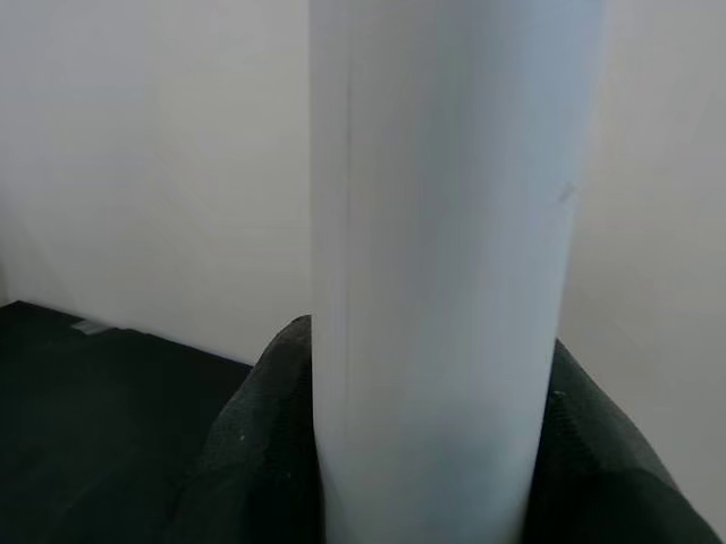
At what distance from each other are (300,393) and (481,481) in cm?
2.8

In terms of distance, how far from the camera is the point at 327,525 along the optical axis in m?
0.067

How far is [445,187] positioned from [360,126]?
1.4 cm

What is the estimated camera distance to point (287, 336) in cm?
8.3

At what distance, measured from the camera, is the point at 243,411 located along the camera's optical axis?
64 millimetres

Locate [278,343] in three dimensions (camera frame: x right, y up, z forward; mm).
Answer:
(-15, -13, 81)

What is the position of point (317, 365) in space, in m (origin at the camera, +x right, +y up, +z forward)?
(-0.007, -0.014, 0.066)

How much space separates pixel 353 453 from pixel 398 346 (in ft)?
0.057

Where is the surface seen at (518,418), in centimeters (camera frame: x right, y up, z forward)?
(2.0, -1.9, 6.1)

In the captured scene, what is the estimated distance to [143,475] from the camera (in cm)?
6.2

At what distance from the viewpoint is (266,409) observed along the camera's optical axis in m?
0.064

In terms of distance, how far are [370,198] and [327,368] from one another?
2.4 cm

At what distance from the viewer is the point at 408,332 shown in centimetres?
5.6

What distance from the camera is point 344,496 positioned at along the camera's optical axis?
0.209 ft

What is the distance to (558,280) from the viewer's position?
0.061 metres

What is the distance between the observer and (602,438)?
60 millimetres
